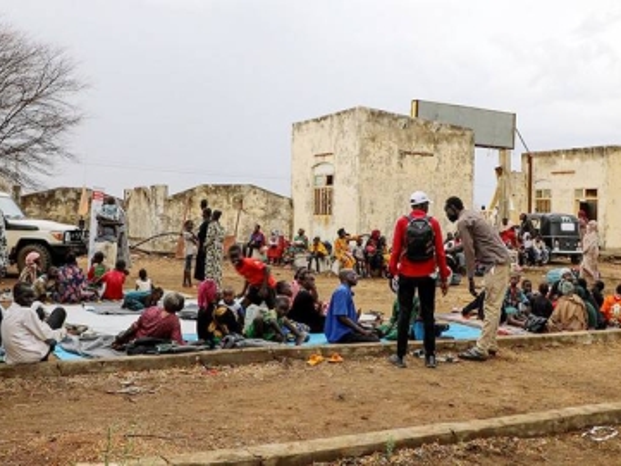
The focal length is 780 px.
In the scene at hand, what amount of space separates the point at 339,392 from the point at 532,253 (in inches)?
668

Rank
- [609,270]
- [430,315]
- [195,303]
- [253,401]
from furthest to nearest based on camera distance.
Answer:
[609,270] → [195,303] → [430,315] → [253,401]

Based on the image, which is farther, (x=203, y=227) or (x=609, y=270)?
(x=609, y=270)

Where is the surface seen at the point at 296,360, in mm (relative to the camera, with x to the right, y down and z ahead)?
(-127, 1182, 7263)

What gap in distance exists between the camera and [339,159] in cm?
2123

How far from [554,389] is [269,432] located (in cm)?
272

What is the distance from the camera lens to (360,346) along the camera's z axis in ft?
24.7

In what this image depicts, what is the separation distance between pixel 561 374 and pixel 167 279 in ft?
36.2

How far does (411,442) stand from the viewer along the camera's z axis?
462 centimetres

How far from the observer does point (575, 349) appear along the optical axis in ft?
27.7

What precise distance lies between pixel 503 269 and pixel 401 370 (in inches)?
56.4

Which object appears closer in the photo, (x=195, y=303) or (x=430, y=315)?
(x=430, y=315)

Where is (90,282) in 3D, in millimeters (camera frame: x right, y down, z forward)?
(-3499, 793, 12450)

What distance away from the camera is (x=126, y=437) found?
4.53 m

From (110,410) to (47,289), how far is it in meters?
6.77

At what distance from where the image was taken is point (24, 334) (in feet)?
20.4

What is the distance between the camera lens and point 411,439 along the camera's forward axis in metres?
4.61

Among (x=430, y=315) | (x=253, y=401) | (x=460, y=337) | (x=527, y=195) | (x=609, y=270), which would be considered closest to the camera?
(x=253, y=401)

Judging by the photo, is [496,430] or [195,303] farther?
[195,303]

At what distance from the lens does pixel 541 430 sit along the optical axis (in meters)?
5.07

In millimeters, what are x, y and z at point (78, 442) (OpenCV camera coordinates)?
(-1293, 1169, 4363)

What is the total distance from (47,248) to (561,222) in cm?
1488

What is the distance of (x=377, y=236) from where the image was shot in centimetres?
1804
